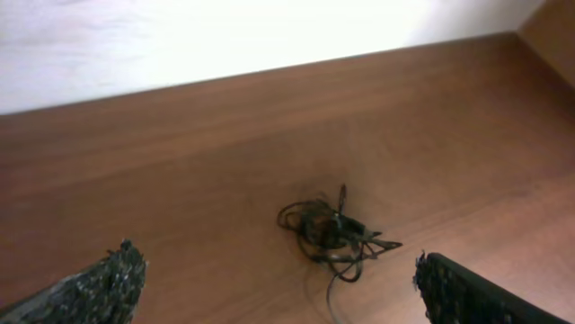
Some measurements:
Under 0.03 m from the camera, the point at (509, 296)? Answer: Nope.
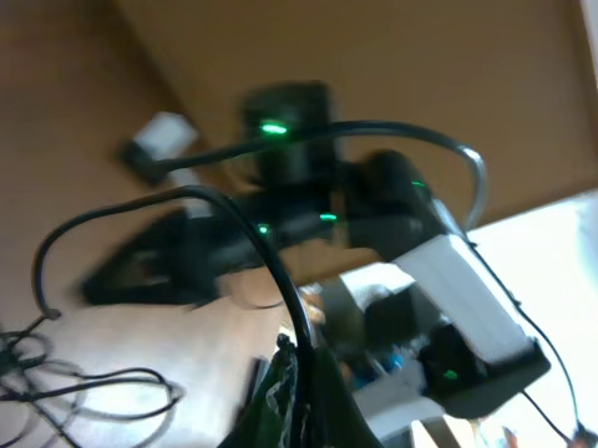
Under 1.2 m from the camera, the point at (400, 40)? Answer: Yep.
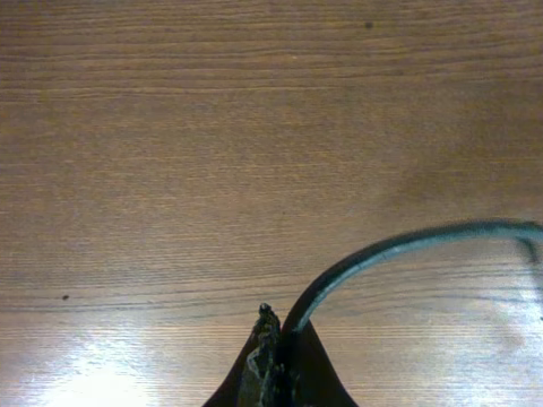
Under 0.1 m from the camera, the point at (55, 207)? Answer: Nope.
